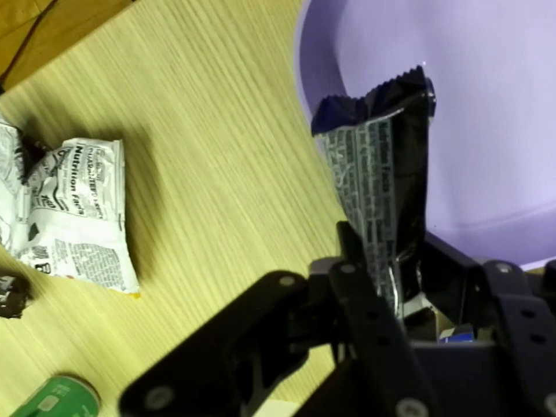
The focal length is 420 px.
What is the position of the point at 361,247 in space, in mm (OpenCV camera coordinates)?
(29, 13, 146)

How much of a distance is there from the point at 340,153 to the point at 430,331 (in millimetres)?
75

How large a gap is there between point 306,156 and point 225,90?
0.061 m

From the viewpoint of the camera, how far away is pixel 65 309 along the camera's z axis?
354 millimetres

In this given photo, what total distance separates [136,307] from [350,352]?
10.89 inches

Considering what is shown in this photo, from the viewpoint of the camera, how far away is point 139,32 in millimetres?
249

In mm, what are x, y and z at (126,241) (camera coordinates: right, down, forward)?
(-108, 24, 311)

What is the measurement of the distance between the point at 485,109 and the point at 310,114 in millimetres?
93

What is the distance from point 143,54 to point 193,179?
0.079m

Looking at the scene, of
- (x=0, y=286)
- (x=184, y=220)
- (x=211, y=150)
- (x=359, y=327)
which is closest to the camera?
(x=359, y=327)

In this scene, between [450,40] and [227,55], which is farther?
[227,55]

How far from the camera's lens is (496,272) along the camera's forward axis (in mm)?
118

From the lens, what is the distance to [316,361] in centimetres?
31.3

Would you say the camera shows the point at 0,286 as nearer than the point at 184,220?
No

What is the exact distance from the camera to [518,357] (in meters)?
0.080

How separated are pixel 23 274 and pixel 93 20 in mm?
868

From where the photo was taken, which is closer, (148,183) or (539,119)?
(539,119)

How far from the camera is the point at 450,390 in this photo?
8.2cm

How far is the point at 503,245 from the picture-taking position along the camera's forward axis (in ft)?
0.764

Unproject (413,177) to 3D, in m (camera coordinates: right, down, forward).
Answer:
(0.048, -0.011, 0.147)

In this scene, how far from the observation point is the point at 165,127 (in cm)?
26.8

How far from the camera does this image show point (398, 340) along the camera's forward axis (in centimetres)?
8.9

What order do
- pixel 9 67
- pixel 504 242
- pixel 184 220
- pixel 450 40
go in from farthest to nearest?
pixel 9 67
pixel 184 220
pixel 504 242
pixel 450 40
